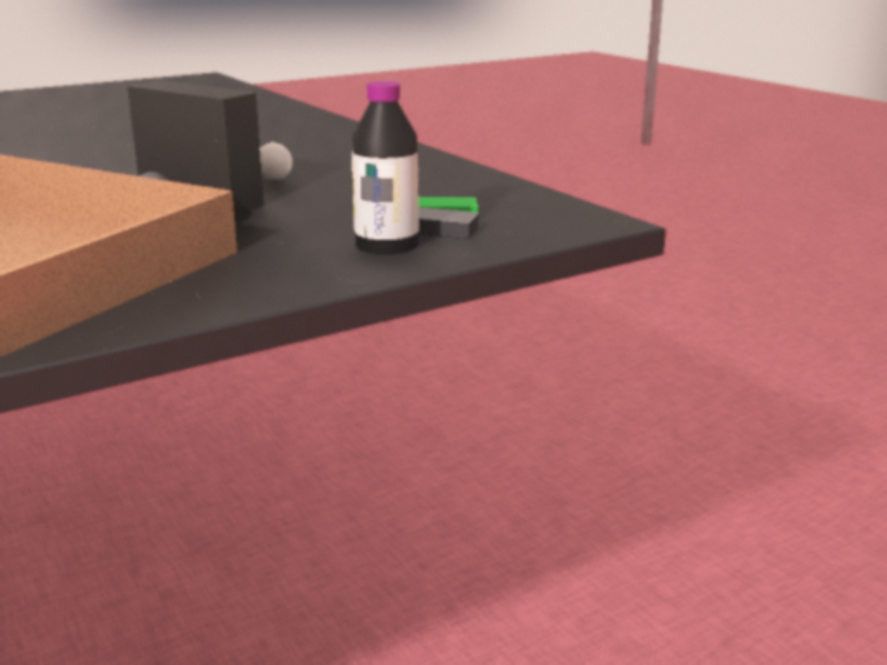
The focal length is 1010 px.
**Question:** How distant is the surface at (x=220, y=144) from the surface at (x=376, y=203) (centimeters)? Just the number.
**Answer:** 21.0

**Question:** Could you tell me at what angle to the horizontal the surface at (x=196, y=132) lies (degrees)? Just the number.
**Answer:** 90

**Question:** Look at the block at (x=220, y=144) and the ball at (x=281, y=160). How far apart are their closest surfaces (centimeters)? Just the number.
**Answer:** 6.7

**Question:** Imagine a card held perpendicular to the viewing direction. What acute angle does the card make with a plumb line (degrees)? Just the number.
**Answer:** 23

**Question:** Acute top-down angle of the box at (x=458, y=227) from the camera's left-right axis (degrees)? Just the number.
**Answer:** 18

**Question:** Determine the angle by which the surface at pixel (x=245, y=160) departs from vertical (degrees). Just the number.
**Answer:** 0

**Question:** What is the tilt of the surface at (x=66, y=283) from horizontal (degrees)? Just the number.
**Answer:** 90

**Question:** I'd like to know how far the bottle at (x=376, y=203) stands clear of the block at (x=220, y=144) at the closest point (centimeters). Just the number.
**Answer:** 15.9

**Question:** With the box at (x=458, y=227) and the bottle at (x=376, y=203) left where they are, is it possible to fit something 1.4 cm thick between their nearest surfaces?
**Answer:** No

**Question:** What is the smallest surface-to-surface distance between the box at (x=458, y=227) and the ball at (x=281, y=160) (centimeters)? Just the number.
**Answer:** 21.6

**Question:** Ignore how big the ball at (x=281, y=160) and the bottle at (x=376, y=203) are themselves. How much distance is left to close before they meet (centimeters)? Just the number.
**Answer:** 23.1

